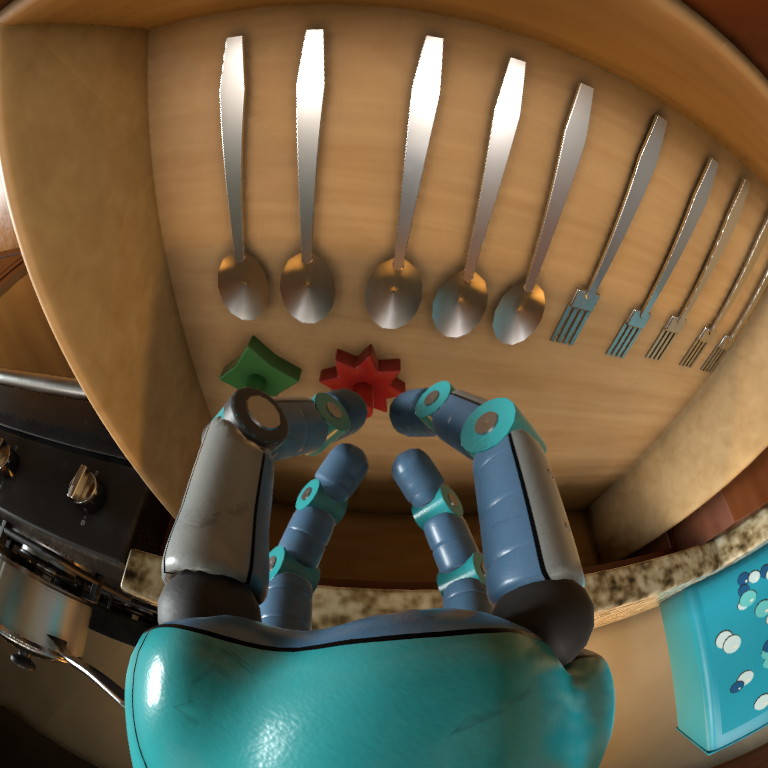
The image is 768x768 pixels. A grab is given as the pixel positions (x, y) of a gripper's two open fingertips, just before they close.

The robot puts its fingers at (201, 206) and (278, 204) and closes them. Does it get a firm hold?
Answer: Yes

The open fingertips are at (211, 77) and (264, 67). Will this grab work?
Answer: No

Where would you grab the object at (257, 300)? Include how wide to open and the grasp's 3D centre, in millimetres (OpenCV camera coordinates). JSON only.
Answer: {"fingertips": [[214, 192], [264, 186]], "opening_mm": 34, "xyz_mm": [-87, -117, 178]}

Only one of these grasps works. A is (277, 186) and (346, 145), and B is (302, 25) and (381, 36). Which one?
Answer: A

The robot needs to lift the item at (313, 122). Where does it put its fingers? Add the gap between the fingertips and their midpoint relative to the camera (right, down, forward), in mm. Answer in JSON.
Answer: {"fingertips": [[282, 188], [336, 185]], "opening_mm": 32, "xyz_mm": [-43, -114, 181]}

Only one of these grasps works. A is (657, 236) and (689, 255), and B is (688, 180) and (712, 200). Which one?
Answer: A

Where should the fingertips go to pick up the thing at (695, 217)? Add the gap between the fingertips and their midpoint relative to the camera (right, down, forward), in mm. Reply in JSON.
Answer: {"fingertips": [[660, 241], [686, 253]], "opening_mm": 34, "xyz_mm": [219, -103, 190]}

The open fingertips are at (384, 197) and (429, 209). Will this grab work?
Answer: Yes

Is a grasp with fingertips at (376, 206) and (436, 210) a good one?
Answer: Yes

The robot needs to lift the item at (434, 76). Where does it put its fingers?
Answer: [[371, 214], [440, 217]]

